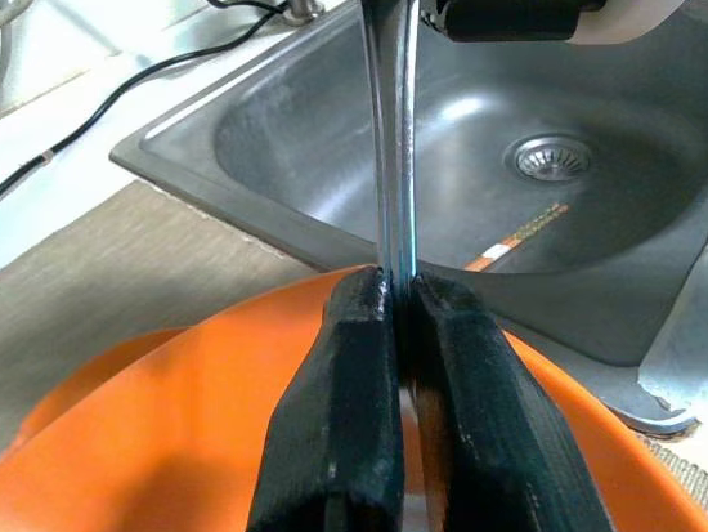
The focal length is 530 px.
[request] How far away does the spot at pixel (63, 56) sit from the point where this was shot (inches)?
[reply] About 17.0in.
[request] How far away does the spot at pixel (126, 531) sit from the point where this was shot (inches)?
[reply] About 6.6in.
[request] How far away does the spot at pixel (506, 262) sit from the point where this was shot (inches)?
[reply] About 20.0in.
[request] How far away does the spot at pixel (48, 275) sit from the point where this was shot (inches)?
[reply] About 12.7in.
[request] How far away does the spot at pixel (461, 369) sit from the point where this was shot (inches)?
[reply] About 2.7in.
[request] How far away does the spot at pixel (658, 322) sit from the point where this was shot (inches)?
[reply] About 8.6in.
